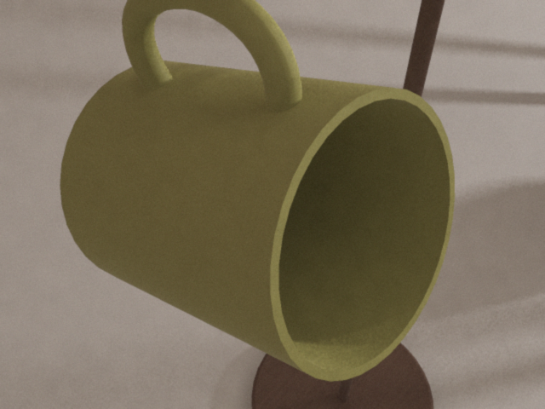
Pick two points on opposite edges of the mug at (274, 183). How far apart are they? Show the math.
Real size ≈ 13.0 cm
Endpoints: (95, 93), (440, 267)
Apparent size = √((440 − 95)² + (267 − 93)²) = 386 px
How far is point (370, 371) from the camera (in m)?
0.610
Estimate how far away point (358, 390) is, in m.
0.599
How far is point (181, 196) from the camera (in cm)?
19.2
